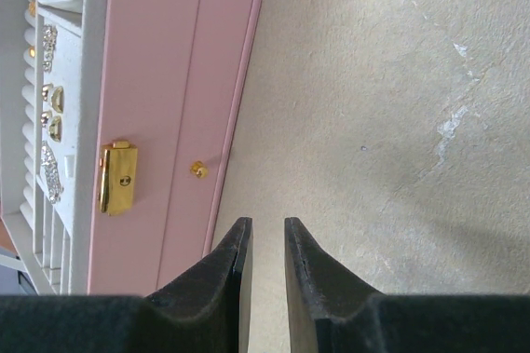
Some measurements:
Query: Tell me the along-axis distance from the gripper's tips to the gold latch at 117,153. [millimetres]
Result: About 44 millimetres.
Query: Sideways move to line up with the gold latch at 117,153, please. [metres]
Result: Left by 0.069 metres.
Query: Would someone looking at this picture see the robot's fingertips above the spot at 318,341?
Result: Yes.
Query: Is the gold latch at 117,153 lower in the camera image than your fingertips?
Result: No.
